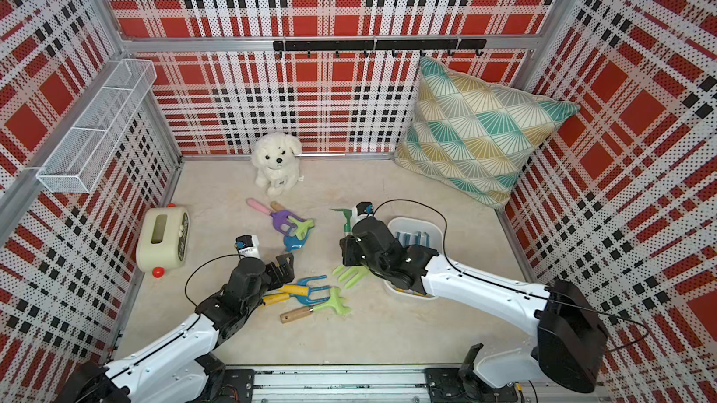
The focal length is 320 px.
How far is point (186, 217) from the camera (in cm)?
101.6
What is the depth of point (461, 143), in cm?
95.8
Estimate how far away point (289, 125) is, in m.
1.203
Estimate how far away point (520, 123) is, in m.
0.857
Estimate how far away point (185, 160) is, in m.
1.253
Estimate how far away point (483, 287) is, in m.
0.497
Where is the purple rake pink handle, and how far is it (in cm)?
(282, 222), 103.8 cm
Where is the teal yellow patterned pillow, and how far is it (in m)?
(469, 137), 0.937 m
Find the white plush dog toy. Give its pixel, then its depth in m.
(275, 156), 0.988 m
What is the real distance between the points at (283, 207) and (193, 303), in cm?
50.7
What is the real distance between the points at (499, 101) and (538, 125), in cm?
11.6
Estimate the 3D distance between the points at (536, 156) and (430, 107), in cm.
35.3
